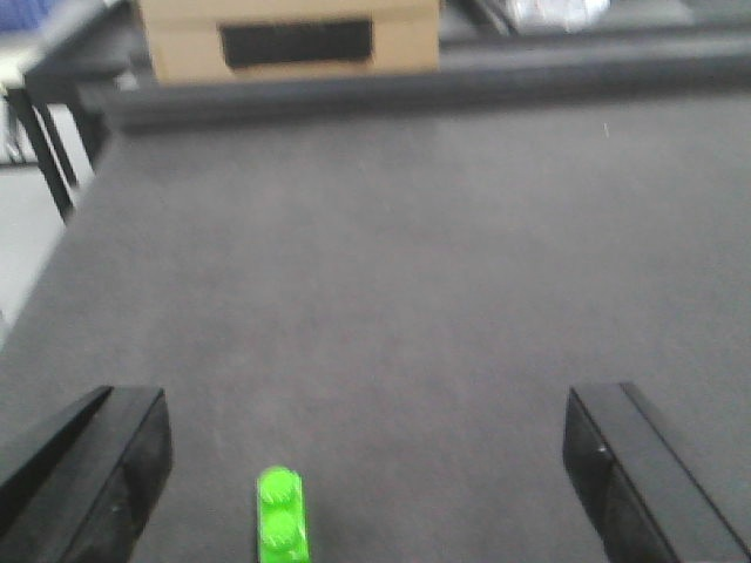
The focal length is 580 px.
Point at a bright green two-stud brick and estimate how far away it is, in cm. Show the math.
Position in the image: (283, 531)
Opposite edges: (256, 514), (306, 514)
Size in pixels = 306 − 256 = 50 px
True size ≈ 3.6 cm
Depth = focal length × true size / size in pixels = 580 × 3.6 / 50 = 41.8 cm
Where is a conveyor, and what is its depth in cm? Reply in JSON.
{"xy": [387, 259], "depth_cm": 70.0}
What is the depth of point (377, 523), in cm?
44.2
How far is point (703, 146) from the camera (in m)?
0.91
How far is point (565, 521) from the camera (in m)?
0.44
